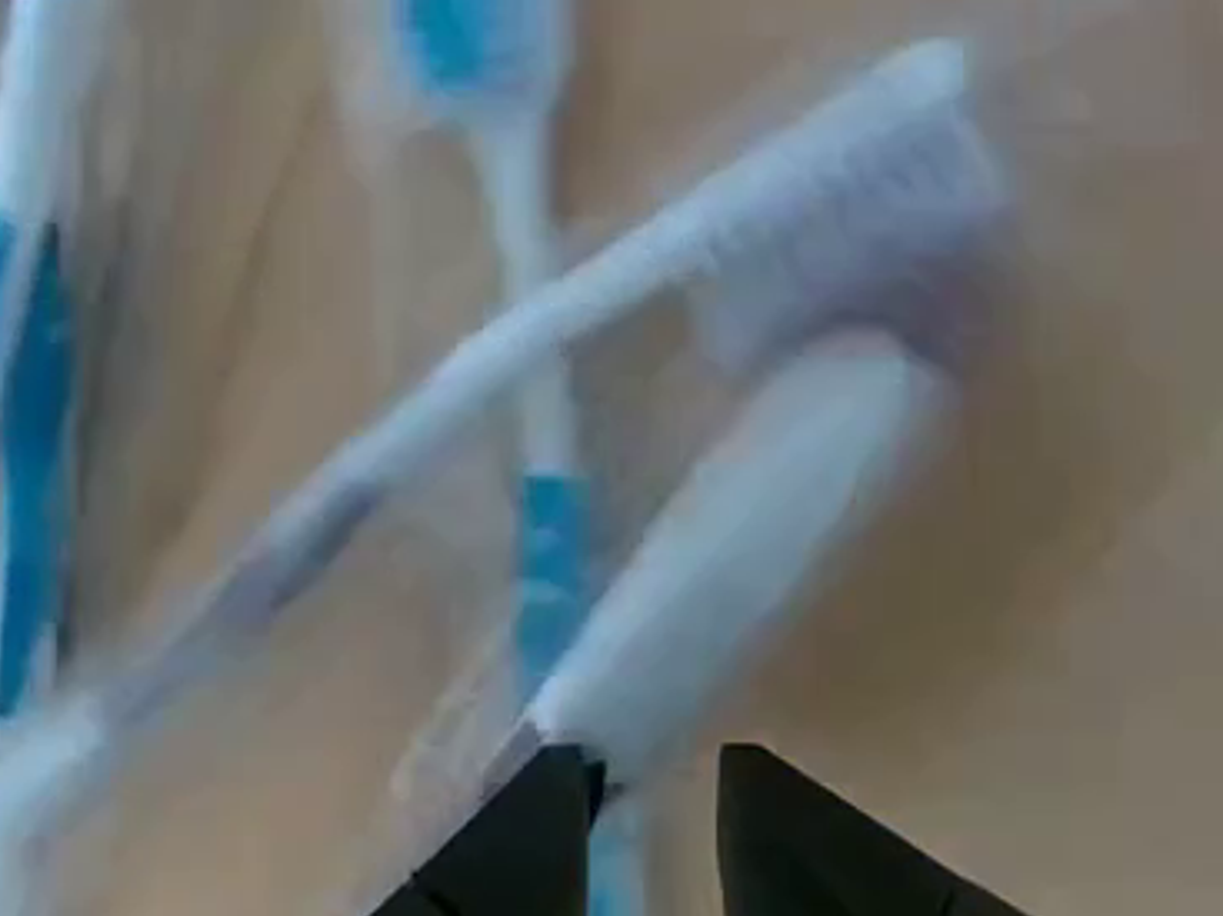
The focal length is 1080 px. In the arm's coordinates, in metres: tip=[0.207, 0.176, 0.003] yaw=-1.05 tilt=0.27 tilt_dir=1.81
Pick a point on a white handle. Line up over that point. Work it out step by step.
White handle: pixel (721, 567)
Where the gripper would land: (661, 742)
Error right in the picture ~ 0.006 m
Error up in the picture ~ 0.020 m
Picture right, in the arm's axes = (cos(yaw), sin(yaw)) = (cos(-1.05), sin(-1.05)) = (0.498, -0.867)
Picture up, in the arm's axes = (-sin(yaw), cos(yaw)) = (0.867, 0.498)
Move = error right * picture right + error up * picture up = 0.006 * (0.498, -0.867) + 0.020 * (0.867, 0.498) = (0.020, 0.005) m
New position = tip + move = (0.207, 0.176) + (0.020, 0.005) = (0.227, 0.181) m
Distance to move = sqrt(0.020**2 + 0.005**2) = 0.021 m
Lined up to begin with (within 0.02 m)? 0.021 >= 0.02, so no
